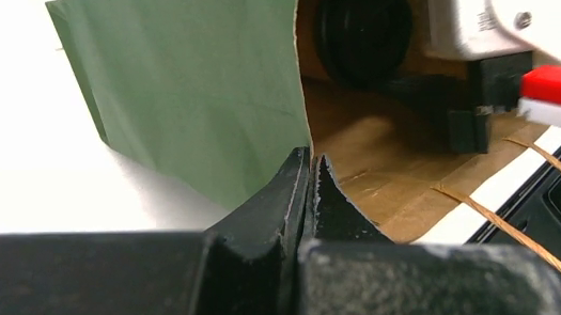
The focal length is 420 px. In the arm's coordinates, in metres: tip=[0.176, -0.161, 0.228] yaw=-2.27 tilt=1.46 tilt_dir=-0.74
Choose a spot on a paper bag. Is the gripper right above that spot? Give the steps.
Paper bag: at (188, 54)
Spot straight below the gripper: (212, 274)
Gap right in the image ≈ -0.049 m
Gap up in the image ≈ 0.045 m
Image right, in the arm's axes = (cos(yaw), sin(yaw)) = (cos(-2.27), sin(-2.27)) = (-0.644, -0.765)
Image up, in the arm's axes = (-sin(yaw), cos(yaw)) = (0.765, -0.644)
Move = gap right × image right + gap up × image up = -0.049 × (-0.644, -0.765) + 0.045 × (0.765, -0.644) = (0.066, 0.009) m
Goal = tip + move = (0.176, -0.161) + (0.066, 0.009) = (0.242, -0.152) m
Distance to move = √(0.066² + 0.009²) = 0.067 m
Lined up (within 0.02 m)? 0.067 ≥ 0.02, so no
